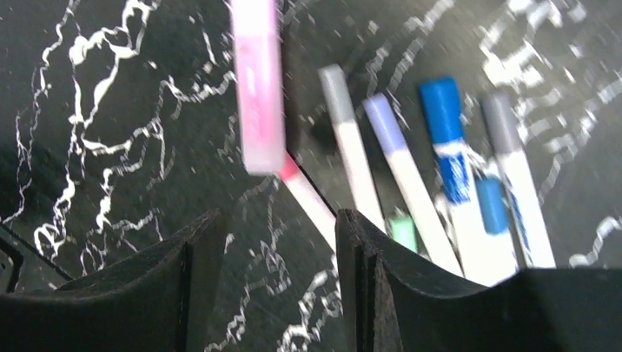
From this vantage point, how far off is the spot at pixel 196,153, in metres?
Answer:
0.242
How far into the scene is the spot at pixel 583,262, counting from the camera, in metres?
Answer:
0.200
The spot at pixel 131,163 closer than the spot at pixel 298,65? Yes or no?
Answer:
No.
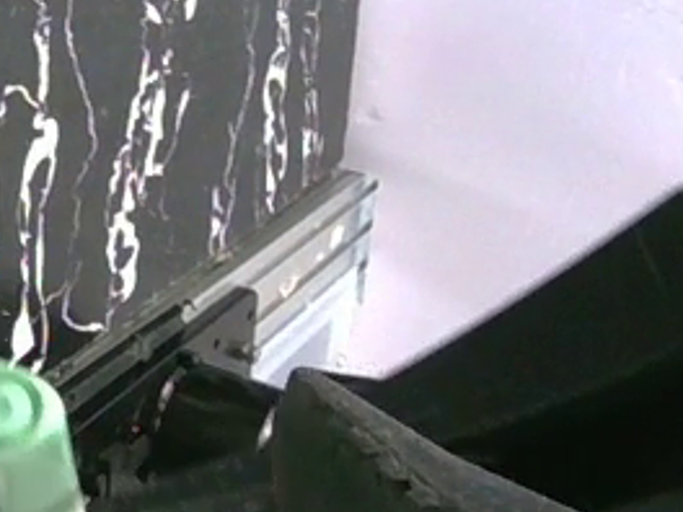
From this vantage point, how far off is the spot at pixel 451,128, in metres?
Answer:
0.748
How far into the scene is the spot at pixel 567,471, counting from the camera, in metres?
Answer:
0.188
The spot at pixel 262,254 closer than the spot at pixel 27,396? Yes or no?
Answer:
No.
